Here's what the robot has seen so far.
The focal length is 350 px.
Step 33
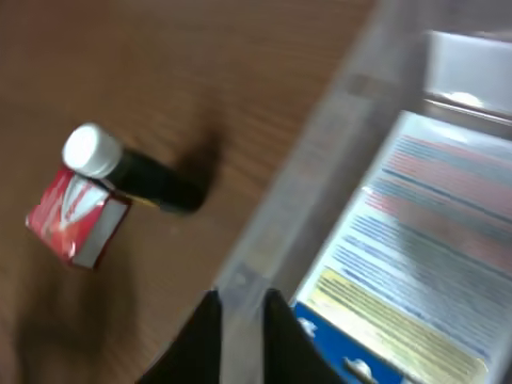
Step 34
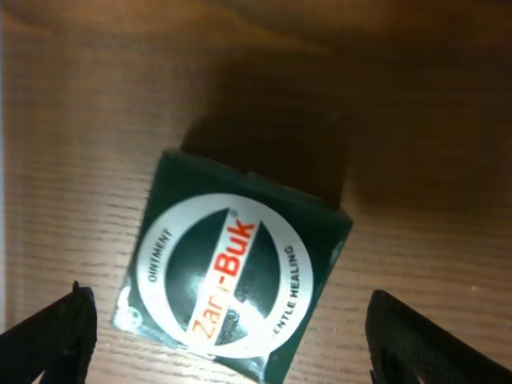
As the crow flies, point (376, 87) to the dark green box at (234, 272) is 7.8 cm.
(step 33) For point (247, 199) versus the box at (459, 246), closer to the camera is the box at (459, 246).
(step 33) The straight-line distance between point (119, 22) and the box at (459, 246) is 44.8 cm.
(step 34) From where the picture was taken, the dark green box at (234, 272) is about 10.1 cm away.
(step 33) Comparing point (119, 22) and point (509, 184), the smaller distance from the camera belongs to point (509, 184).
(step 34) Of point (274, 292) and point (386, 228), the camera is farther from point (386, 228).
